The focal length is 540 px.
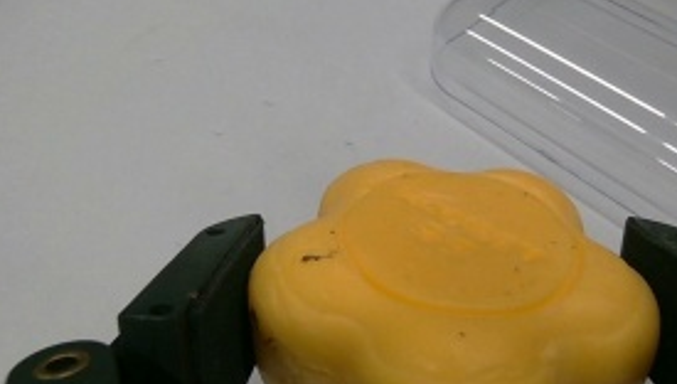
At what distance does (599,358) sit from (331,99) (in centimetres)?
15.2

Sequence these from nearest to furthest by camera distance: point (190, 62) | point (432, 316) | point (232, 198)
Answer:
point (432, 316)
point (232, 198)
point (190, 62)

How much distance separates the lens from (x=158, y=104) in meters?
0.210

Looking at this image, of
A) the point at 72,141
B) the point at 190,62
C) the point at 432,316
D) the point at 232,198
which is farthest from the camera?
the point at 190,62

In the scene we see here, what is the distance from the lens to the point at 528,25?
222 millimetres

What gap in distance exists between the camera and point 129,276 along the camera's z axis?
0.541 feet

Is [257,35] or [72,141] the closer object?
[72,141]

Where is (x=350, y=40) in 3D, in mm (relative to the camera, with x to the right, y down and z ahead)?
(6, -62, 225)

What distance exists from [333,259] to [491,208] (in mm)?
26

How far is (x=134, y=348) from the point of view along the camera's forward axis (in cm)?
6.8

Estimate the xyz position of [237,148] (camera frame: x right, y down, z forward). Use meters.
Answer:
(-0.034, -0.015, 0.193)

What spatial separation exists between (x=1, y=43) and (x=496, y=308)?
24.6cm

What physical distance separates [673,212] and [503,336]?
0.422 feet

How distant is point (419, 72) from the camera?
0.210m

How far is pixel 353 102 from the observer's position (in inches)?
7.97

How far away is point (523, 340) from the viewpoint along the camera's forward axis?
0.066 meters

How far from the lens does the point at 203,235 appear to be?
3.54 inches

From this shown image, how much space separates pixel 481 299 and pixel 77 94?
0.639 ft

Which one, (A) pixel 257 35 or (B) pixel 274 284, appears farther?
(A) pixel 257 35

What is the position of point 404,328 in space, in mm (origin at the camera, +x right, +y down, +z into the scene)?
(9, 18, 68)

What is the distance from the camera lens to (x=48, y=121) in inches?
8.21

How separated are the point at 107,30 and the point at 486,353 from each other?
0.227m

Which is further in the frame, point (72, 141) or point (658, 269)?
point (72, 141)
